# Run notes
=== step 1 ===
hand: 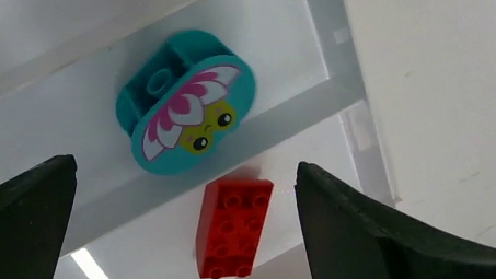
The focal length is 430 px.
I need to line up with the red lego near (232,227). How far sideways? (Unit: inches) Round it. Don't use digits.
Right one inch.
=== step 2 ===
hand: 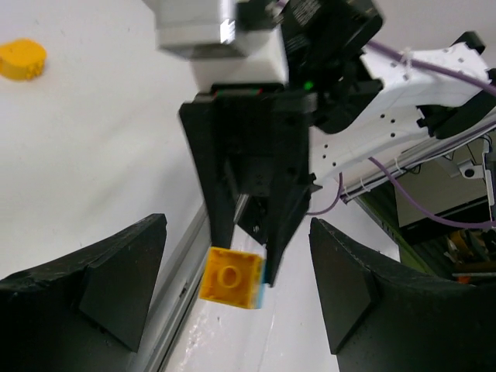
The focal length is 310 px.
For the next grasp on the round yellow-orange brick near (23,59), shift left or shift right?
Left.
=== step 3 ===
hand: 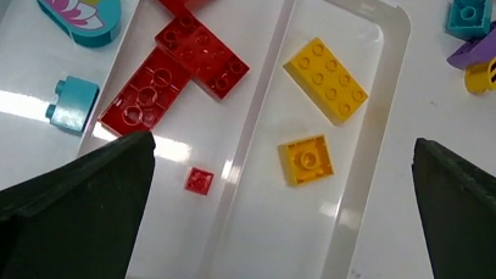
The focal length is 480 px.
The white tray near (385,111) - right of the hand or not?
Yes.
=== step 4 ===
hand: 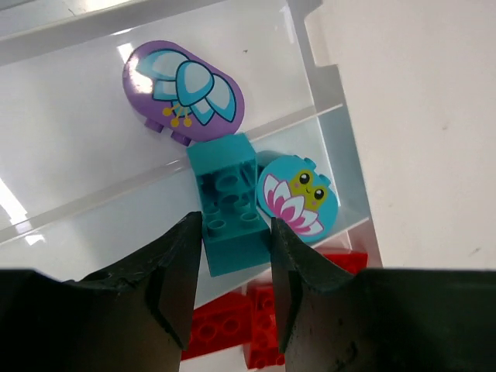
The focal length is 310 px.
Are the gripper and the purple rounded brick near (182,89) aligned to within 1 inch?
No.
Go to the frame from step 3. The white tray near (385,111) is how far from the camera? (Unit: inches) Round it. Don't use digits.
Fifteen inches.
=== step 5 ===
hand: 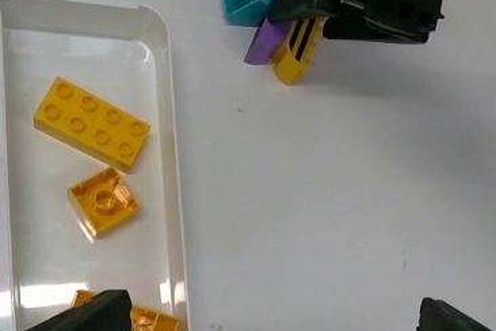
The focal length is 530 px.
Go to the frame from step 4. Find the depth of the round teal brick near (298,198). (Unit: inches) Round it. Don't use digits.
Seven inches.
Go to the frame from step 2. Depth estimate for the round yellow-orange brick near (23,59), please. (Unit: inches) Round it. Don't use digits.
Sixteen inches.
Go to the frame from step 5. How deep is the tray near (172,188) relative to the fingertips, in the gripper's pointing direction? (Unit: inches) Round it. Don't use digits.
Seven inches.
